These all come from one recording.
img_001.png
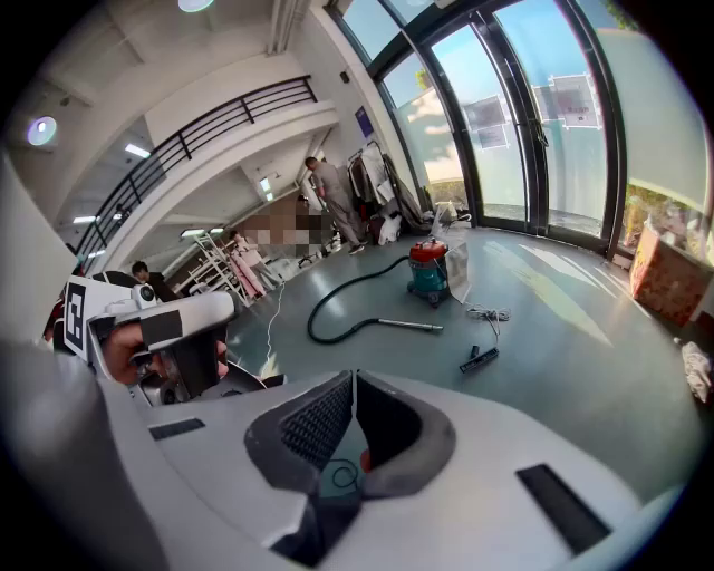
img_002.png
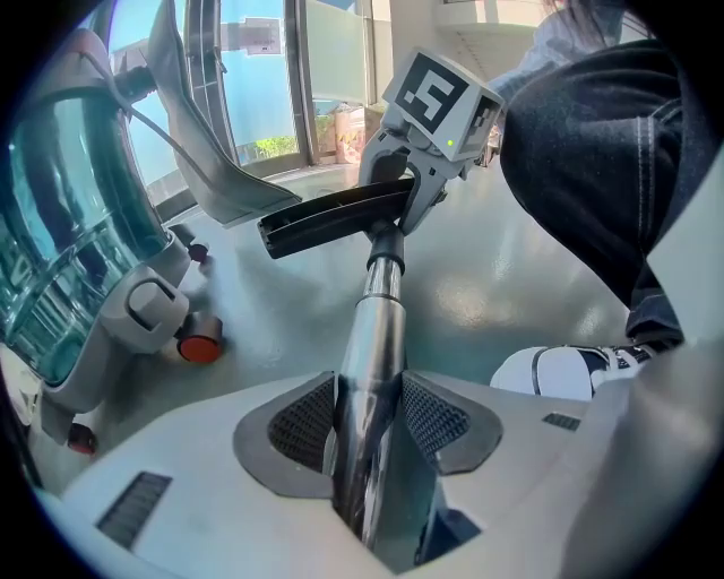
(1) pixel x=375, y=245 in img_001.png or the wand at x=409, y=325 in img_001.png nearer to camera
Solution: It's the wand at x=409, y=325 in img_001.png.
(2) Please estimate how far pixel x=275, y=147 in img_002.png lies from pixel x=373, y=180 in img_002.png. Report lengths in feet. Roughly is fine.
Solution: Somewhere around 5 feet.
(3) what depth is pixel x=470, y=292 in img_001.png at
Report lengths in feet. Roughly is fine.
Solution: Roughly 4 feet from the viewpoint.
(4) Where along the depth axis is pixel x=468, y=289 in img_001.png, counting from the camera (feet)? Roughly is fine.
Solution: 4 feet or so.
